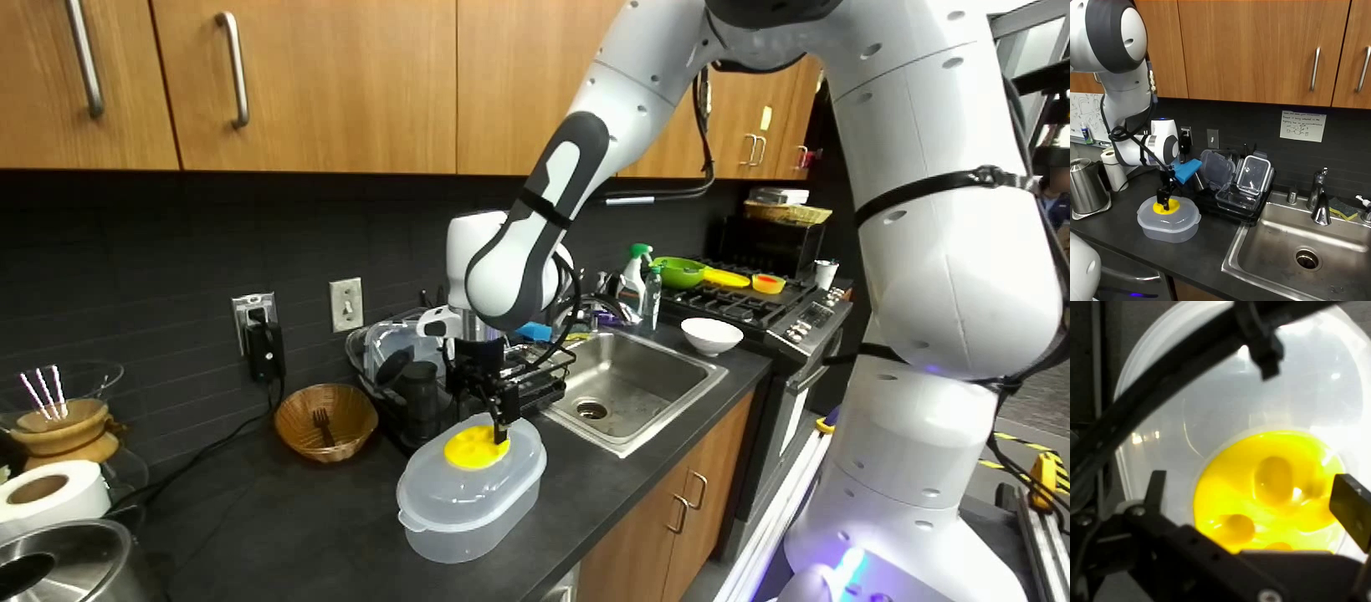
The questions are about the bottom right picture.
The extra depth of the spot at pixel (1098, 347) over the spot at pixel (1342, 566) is 12.2 cm.
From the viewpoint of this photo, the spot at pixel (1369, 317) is 26.2 cm away.
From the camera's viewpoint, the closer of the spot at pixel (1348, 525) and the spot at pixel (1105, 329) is the spot at pixel (1348, 525).
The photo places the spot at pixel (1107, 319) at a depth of 23.1 cm.
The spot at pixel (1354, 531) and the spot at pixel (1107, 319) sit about 22.1 cm from each other.
